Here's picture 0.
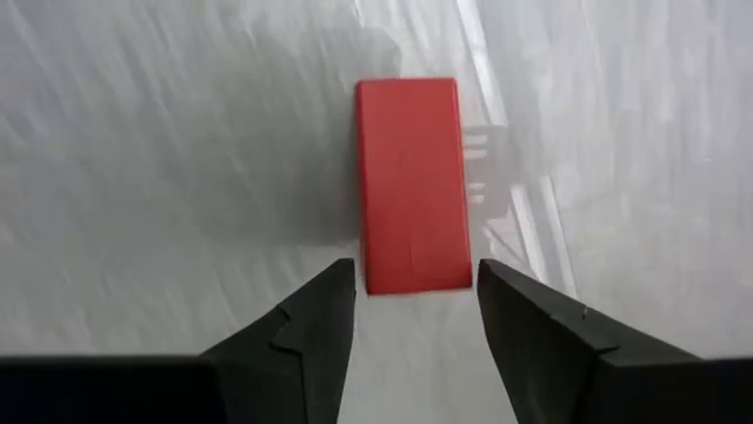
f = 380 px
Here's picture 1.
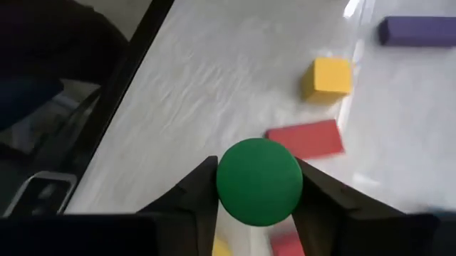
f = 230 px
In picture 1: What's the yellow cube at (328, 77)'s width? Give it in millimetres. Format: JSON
{"value_mm": 43}
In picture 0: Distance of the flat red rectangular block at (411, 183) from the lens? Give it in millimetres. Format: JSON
{"value_mm": 97}
